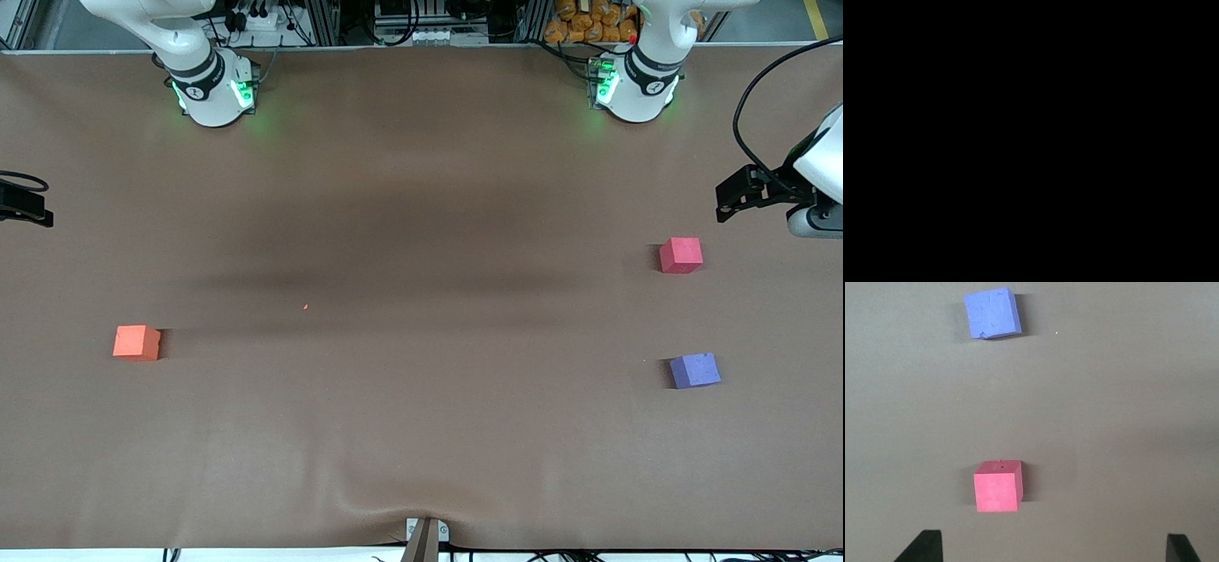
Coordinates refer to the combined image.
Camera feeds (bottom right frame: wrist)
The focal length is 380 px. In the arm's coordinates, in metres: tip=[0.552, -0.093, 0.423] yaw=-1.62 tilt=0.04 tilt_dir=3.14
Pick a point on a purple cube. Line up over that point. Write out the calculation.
Purple cube: pixel (992, 313)
Where the gripper would land: (1072, 416)
Error right in the picture ≈ -0.102 m
Error up in the picture ≈ 0.149 m
Picture right, in the arm's axes = (cos(yaw), sin(yaw)) = (cos(-1.62), sin(-1.62)) = (-0.049, -0.999)
Picture up, in the arm's axes = (-sin(yaw), cos(yaw)) = (0.999, -0.049)
Move = error right × picture right + error up × picture up = -0.102 × (-0.049, -0.999) + 0.149 × (0.999, -0.049) = (0.154, 0.095) m
New position = tip + move = (0.552, -0.093) + (0.154, 0.095) = (0.706, 0.002) m
Distance to move = √(0.154² + 0.095²) = 0.181 m
Lined up already (within 0.02 m)? 0.181 ≥ 0.02, so no
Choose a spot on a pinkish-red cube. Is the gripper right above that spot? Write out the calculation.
Pinkish-red cube: pixel (998, 486)
Where the gripper would land: (1072, 416)
Error right in the picture ≈ -0.109 m
Error up in the picture ≈ -0.093 m
Picture right, in the arm's axes = (cos(yaw), sin(yaw)) = (cos(-1.62), sin(-1.62)) = (-0.049, -0.999)
Picture up, in the arm's axes = (-sin(yaw), cos(yaw)) = (0.999, -0.049)
Move = error right × picture right + error up × picture up = -0.109 × (-0.049, -0.999) + (-0.093) × (0.999, -0.049) = (-0.088, 0.113) m
New position = tip + move = (0.552, -0.093) + (-0.088, 0.113) = (0.464, 0.020) m
Distance to move = √((-0.088)² + 0.113²) = 0.143 m
Lined up (within 0.02 m)? 0.143 ≥ 0.02, so no
